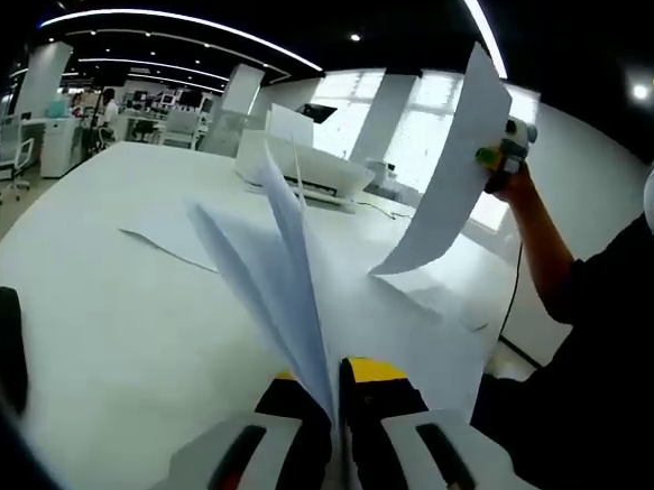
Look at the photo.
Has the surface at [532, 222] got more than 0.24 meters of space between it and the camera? Yes
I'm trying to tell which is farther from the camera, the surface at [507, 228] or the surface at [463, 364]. The surface at [507, 228]
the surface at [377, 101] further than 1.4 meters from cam Yes
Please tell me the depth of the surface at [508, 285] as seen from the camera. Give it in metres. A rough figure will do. Approx. 0.69 meters
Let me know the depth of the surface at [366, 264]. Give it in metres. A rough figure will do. Approx. 0.38 meters
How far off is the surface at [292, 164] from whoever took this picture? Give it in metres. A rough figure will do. Approx. 0.64 meters
